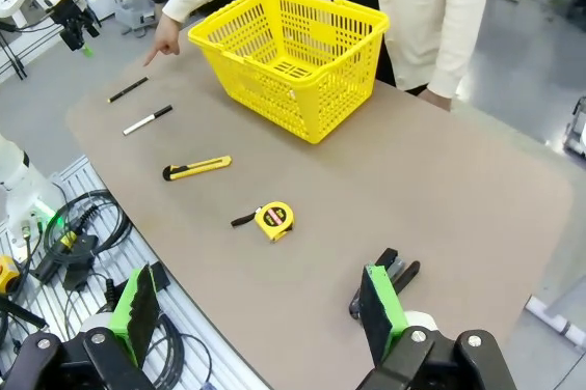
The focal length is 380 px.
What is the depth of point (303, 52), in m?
0.875
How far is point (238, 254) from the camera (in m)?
0.604
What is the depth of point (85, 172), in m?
1.052
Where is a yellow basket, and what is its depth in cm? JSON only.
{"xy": [291, 54], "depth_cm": 91.2}
